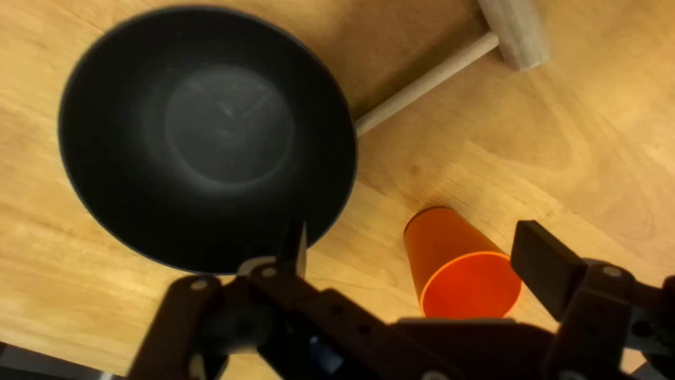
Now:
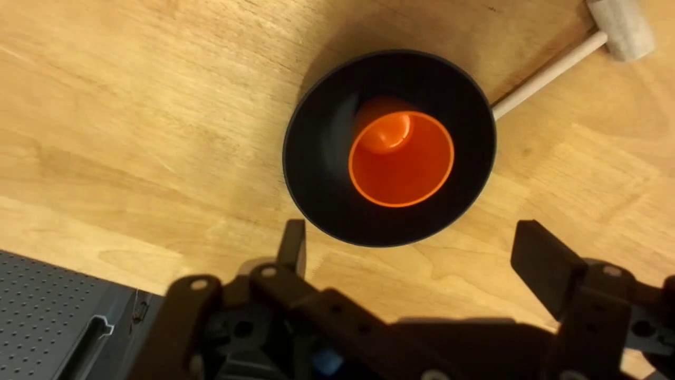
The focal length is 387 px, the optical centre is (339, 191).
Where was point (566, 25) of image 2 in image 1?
[455, 21]
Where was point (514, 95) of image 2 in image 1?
[395, 98]
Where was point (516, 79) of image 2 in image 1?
[399, 80]
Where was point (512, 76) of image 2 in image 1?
[395, 76]
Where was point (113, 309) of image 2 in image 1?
out of view
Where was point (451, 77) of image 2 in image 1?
[298, 57]
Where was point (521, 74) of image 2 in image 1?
[405, 74]
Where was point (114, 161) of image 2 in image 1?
out of view
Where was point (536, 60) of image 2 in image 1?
[421, 59]
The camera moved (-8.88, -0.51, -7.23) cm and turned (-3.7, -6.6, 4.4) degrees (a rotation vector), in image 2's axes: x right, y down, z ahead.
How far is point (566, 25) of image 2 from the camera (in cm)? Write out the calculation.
Match in image 1: (455, 21)
Lens distortion: small
Corrected for the turn = (455, 21) rotated by (3.7, 6.6, -4.4) degrees = (495, -29)
Shift in x = 495 - 566 = -71 px
Pixels from centre = 495 - 339 = 156 px
Depth = (focal length * move right - pixels from centre * move ahead) / shift = (387 * (-8.88) - 156 * (-7.23)) / (-71) = (-3436.56 - (-1127.88)) / (-71) = -2308.68 / (-71) = 32.5 cm
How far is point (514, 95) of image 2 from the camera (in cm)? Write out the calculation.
Match in image 1: (395, 98)
Lens distortion: small
Corrected for the turn = (395, 98) rotated by (3.7, 6.6, -4.4) degrees = (434, 63)
Shift in x = 434 - 514 = -80 px
Pixels from centre = 434 - 339 = 95 px
Depth = (focal length * move right - pixels from centre * move ahead) / shift = (387 * (-8.88) - 95 * (-7.23)) / (-80) = (-3436.56 - (-686.85)) / (-80) = -2749.71 / (-80) = 34.4 cm
